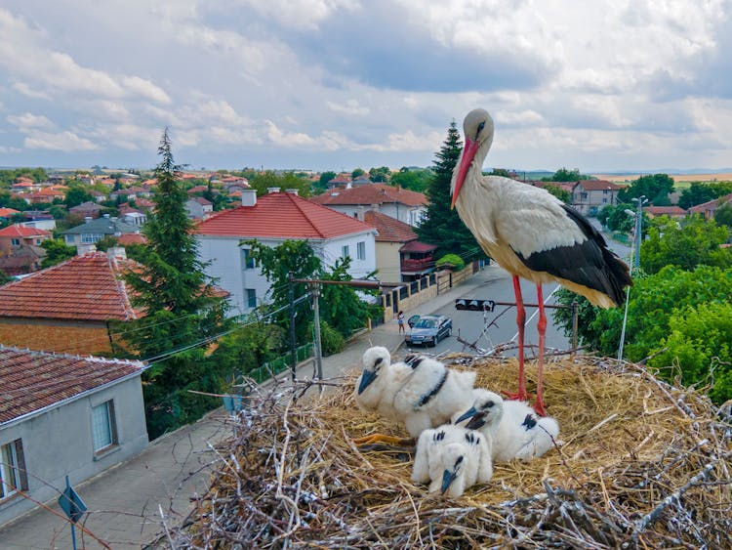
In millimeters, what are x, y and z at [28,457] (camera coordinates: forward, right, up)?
(10531, -5622, -3043)

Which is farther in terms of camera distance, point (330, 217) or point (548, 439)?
point (330, 217)

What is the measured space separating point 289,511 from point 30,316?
1489cm

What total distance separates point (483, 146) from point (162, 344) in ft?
36.4

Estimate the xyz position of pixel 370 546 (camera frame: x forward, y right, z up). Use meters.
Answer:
(3.12, 0.02, -1.34)

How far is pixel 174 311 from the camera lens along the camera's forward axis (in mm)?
15055

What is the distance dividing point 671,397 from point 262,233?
22.0 metres

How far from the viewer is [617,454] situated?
13.3ft

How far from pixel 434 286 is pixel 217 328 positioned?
18.1 m

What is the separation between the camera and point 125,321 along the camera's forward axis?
14.8 metres

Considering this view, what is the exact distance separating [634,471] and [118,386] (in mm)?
11046

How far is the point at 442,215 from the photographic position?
35.3m

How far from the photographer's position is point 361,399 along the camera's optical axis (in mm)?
4461

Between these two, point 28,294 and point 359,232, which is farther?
point 359,232

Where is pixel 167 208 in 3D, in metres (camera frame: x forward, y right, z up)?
(15.03, -4.73, 1.58)

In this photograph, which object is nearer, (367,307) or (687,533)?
(687,533)

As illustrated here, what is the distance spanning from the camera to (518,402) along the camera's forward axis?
4840 millimetres

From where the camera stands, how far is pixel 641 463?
12.0 ft

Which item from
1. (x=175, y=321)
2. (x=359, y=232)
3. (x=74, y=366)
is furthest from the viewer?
(x=359, y=232)

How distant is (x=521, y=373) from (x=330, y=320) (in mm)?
16334

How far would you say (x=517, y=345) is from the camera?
6.30 metres

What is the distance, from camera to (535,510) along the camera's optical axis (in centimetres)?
321

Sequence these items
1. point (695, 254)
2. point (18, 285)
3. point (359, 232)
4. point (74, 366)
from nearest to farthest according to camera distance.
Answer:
point (74, 366), point (18, 285), point (695, 254), point (359, 232)
